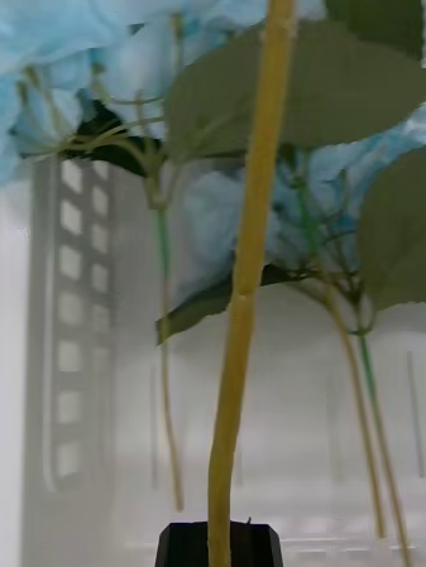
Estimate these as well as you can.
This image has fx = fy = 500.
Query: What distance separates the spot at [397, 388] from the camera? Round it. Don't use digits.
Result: twelve inches
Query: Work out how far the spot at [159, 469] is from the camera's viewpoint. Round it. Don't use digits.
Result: twelve inches
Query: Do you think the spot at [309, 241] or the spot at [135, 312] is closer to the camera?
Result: the spot at [309, 241]
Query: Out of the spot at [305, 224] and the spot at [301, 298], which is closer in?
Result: the spot at [305, 224]
